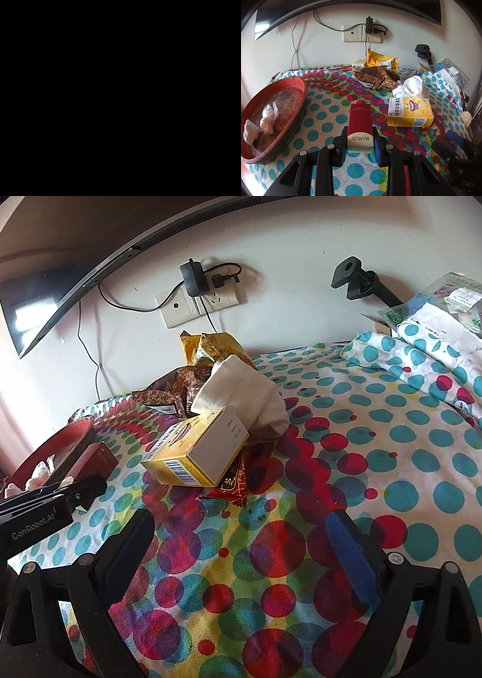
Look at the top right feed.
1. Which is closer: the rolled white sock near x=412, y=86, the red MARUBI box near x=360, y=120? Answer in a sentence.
I'd say the red MARUBI box.
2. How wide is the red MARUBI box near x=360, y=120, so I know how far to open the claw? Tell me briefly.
Looks like 2.8 centimeters.
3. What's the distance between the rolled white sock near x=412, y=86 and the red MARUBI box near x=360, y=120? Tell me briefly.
Estimated: 14.2 centimeters.
